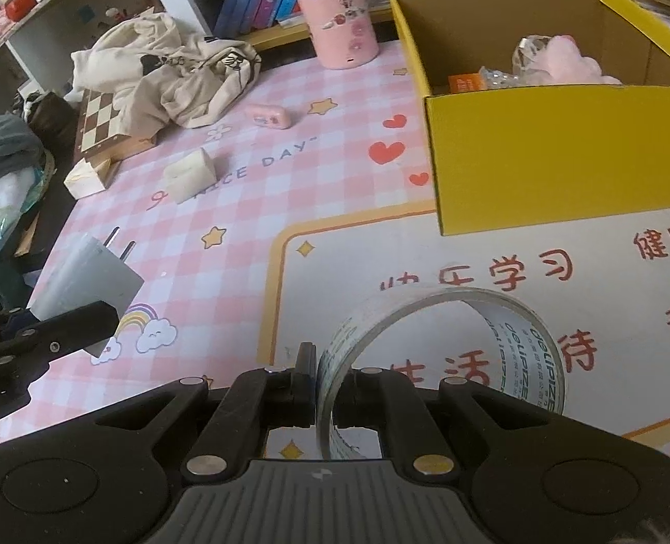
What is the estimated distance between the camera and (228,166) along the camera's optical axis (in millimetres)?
410

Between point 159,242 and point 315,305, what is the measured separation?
0.20 metres

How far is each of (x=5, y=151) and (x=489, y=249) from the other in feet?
2.14

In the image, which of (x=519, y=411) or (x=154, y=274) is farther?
(x=154, y=274)

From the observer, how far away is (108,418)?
2.60 inches

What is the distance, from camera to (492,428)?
67 millimetres

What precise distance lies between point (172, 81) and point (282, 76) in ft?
0.52

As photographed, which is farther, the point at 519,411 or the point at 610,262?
the point at 610,262

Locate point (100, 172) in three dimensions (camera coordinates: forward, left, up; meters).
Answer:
(0.482, 0.344, 0.145)

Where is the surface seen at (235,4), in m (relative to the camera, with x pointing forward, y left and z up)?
(0.519, 0.162, 0.447)

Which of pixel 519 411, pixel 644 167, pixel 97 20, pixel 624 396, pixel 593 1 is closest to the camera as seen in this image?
pixel 519 411

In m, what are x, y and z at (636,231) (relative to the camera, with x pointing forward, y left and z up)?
(0.231, -0.233, 0.029)

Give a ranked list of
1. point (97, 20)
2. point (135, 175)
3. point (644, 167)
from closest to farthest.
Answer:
point (644, 167), point (135, 175), point (97, 20)

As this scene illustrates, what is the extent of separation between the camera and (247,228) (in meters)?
0.34

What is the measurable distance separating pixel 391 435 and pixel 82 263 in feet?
0.55

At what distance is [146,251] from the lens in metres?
0.37

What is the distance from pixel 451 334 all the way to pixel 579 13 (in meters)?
0.36

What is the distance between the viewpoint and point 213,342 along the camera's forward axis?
28.4cm

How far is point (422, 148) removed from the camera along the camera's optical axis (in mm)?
340

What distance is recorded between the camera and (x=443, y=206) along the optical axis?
0.25 m

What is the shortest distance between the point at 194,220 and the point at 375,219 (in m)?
0.19

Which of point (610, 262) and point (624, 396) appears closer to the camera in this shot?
point (624, 396)

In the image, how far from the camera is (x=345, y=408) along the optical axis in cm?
9.2
